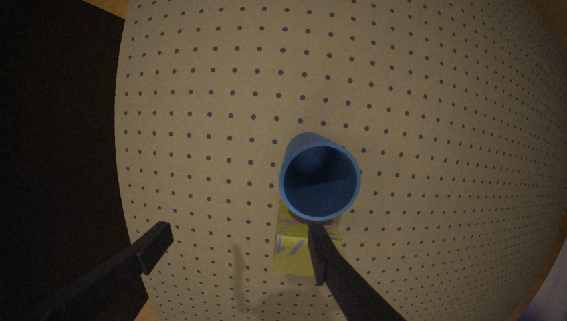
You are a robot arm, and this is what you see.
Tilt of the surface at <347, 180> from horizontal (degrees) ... 88
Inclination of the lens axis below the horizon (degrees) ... 77
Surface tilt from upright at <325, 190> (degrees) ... 2
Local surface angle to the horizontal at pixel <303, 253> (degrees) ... 0
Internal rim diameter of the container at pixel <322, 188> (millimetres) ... 37
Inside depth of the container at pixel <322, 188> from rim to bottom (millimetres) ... 66
